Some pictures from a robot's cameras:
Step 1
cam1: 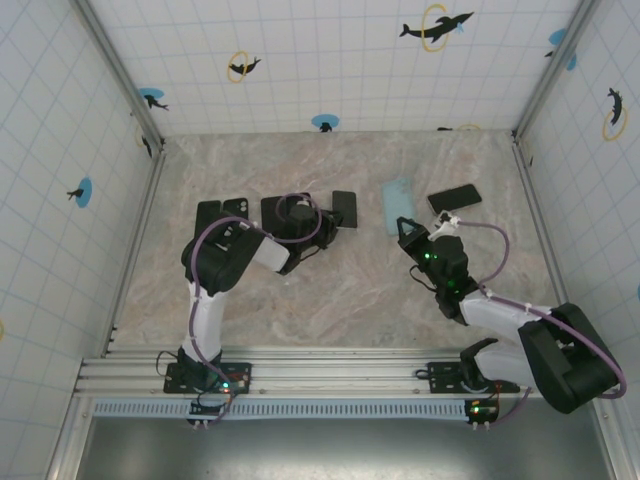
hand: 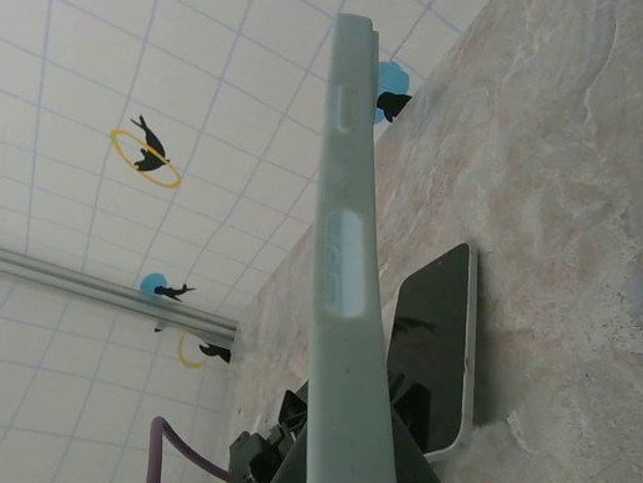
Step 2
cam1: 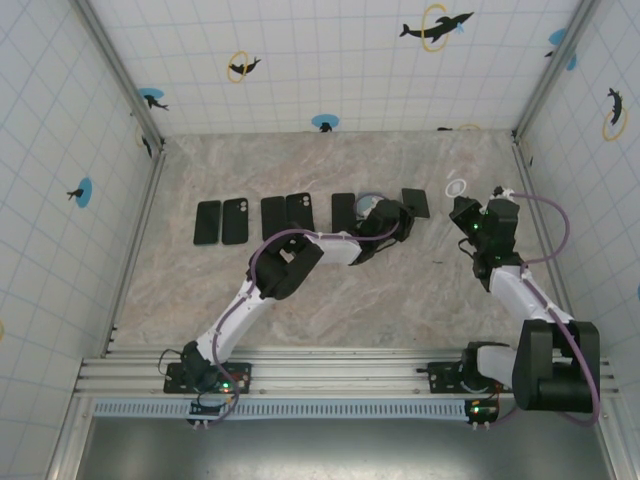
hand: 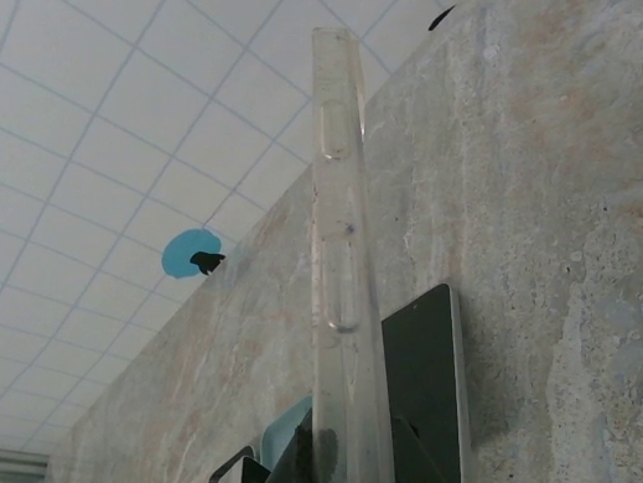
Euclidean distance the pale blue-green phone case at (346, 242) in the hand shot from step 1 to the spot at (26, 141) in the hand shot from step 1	701 mm
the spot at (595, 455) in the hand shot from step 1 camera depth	197 mm
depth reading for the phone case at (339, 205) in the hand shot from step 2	98 mm
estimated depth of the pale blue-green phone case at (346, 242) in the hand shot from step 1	81 mm
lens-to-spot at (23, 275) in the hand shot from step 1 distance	818 mm
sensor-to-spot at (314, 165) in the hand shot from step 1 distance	642 mm
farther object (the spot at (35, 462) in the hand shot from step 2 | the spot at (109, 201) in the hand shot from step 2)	The spot at (35, 462) in the hand shot from step 2
